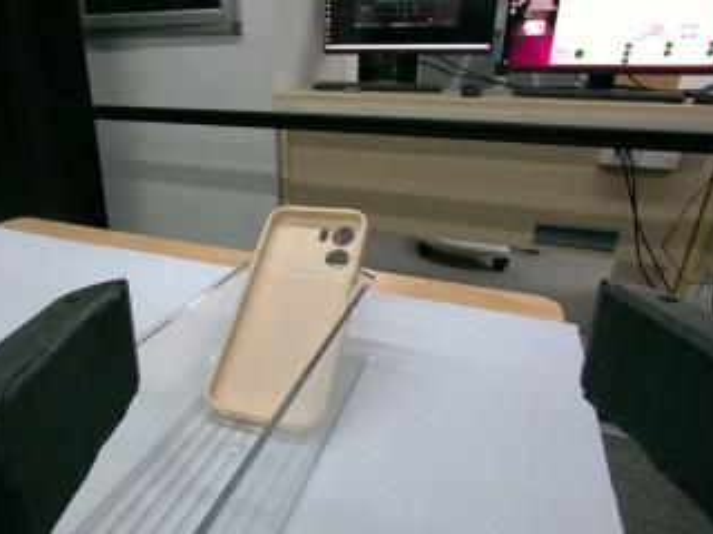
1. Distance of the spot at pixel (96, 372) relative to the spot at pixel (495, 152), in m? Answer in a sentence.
From the spot at pixel (495, 152) to the spot at pixel (96, 372) it is 1.417 m.
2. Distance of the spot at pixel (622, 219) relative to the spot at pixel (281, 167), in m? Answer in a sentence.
From the spot at pixel (281, 167) to the spot at pixel (622, 219) it is 1.004 m.
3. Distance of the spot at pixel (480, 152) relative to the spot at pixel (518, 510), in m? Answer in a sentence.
From the spot at pixel (518, 510) to the spot at pixel (480, 152) it is 1.255 m.
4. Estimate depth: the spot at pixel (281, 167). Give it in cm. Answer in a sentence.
The camera is separated from the spot at pixel (281, 167) by 158.3 cm.
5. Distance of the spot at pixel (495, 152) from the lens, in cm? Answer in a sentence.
The spot at pixel (495, 152) lies at roughly 138.4 cm from the camera.
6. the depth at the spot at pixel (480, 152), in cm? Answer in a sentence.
The spot at pixel (480, 152) is at a depth of 139.6 cm.
